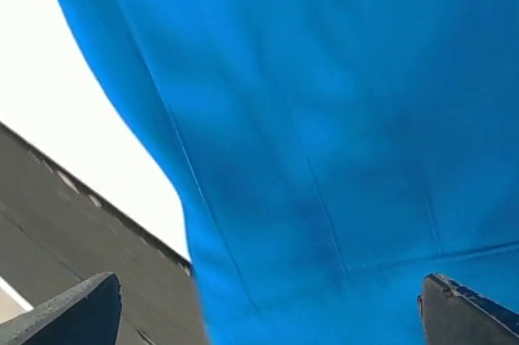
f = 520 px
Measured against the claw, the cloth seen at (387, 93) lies right.
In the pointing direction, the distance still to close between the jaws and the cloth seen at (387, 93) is 7.7 centimeters.
